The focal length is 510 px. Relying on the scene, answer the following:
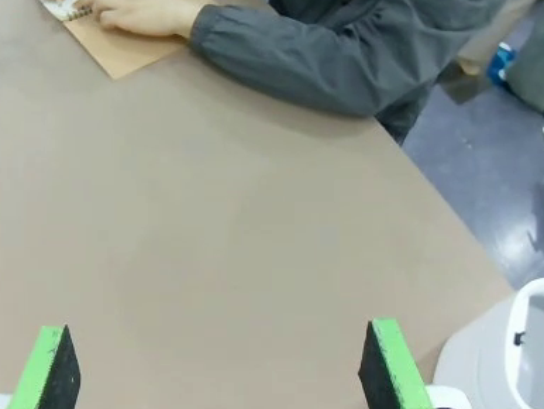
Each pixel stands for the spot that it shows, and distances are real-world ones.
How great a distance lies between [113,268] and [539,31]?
1965mm

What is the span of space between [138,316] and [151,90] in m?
0.286

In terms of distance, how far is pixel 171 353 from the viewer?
45.9 centimetres

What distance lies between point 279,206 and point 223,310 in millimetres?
135

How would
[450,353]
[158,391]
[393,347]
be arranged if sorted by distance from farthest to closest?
[450,353]
[158,391]
[393,347]

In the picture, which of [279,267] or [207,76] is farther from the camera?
[207,76]

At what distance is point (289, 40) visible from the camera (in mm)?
583

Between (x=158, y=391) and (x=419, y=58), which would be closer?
(x=158, y=391)

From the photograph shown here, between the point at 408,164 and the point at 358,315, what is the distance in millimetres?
213

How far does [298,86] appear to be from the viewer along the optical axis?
59.8 cm

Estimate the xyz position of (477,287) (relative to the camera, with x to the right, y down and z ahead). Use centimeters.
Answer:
(23.6, 9.4, 55.1)

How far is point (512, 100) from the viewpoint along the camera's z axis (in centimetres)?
209.4

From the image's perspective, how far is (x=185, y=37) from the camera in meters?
0.634

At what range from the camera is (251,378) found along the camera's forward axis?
0.460m

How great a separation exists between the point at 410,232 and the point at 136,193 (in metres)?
0.310

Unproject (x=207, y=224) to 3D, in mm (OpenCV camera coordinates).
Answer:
(-67, 21, 532)

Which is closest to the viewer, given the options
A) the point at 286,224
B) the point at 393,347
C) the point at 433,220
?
the point at 393,347

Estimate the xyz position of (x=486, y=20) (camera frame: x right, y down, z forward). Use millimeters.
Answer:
(274, -228, 577)

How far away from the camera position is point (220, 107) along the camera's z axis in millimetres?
614

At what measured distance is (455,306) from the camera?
1.752ft

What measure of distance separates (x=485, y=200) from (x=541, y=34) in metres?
0.729

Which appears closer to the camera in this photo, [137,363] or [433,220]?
[137,363]

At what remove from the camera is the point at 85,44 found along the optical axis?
63.1cm
